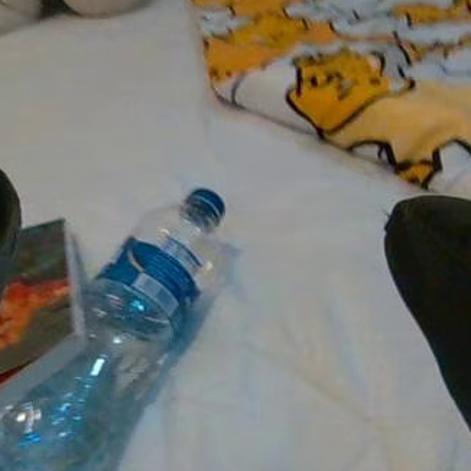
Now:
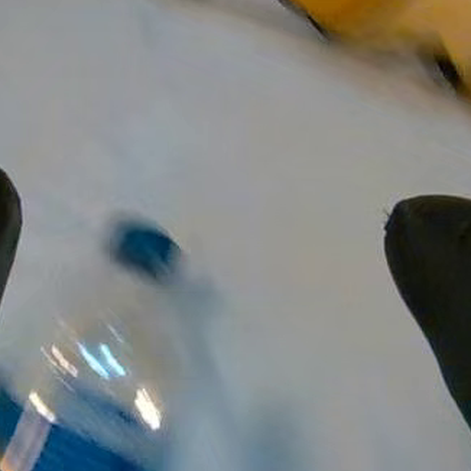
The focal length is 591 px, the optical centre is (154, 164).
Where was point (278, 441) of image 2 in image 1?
[268, 304]
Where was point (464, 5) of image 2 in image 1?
[398, 116]
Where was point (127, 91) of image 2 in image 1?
[189, 152]
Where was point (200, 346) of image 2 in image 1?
[228, 265]
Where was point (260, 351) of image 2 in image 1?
[263, 269]
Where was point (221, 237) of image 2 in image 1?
[245, 222]
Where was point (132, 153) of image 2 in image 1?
[190, 182]
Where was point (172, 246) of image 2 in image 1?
[221, 205]
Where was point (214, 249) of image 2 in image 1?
[240, 226]
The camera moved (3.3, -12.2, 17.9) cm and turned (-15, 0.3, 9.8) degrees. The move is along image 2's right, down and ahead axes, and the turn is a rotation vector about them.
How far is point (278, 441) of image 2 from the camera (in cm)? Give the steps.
Match in image 1: (268, 304)
Lens distortion: small
Without the rotation = (268, 304) rotated by (15, -0.3, -9.8) degrees = (271, 127)
Shift in y = 127 - 441 = -314 px
Pixels from centre = 127 - 164 = -37 px
Depth = (focal length · move down - pixels from centre · move ahead) / shift = (591 · (-12.2) - (-37) · 17.9) / (-314) = (-7210.2 - (-662.3)) / (-314) = -6547.9 / (-314) = 20.9 cm
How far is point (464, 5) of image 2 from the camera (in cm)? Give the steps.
Match in image 1: (398, 116)
Lens distortion: small
Without the rotation = (398, 116) rotated by (15, -0.3, -9.8) degrees = (385, -91)
Shift in y = -91 - 5 = -96 px
Pixels from centre = -91 - 164 = -255 px
Depth = (focal length · move down - pixels from centre · move ahead) / shift = (591 · (-12.2) - (-255) · 17.9) / (-96) = (-7210.2 - (-4564.5)) / (-96) = -2645.7 / (-96) = 27.6 cm
